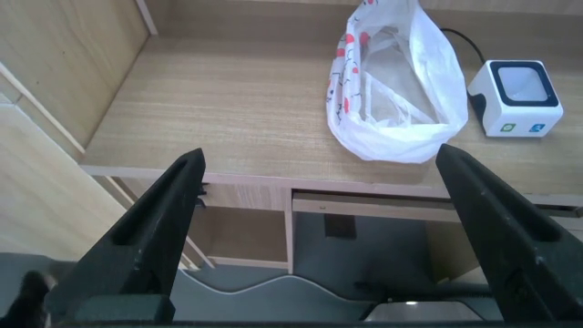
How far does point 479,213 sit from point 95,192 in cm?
59.3

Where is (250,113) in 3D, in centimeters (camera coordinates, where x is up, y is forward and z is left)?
(9.1, 48.5, 6.5)

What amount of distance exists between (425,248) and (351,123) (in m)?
0.834

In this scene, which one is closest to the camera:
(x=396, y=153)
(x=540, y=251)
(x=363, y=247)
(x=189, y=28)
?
(x=540, y=251)

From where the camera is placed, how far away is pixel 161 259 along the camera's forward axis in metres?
0.089

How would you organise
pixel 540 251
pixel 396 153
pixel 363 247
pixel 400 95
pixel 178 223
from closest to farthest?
1. pixel 540 251
2. pixel 178 223
3. pixel 396 153
4. pixel 400 95
5. pixel 363 247

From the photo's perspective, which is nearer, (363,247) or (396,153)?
(396,153)

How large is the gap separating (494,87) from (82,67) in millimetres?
605

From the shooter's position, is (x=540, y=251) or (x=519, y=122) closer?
(x=540, y=251)

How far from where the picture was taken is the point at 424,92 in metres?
0.502

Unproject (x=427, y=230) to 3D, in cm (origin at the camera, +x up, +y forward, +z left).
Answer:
(-21.5, 106.4, -48.4)

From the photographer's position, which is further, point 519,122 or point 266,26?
point 266,26

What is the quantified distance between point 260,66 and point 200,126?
16.6cm

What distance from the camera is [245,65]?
0.551m

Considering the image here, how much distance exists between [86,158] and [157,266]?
0.443 metres

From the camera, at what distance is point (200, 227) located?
0.850m

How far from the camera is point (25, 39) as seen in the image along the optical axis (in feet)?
1.141

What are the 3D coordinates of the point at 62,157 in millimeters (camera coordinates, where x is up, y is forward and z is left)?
(19, 437, 332)

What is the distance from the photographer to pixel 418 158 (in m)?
0.408

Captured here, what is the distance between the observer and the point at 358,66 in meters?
0.465

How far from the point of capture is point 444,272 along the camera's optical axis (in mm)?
932

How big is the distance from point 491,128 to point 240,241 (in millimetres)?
739

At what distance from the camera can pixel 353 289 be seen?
982 millimetres
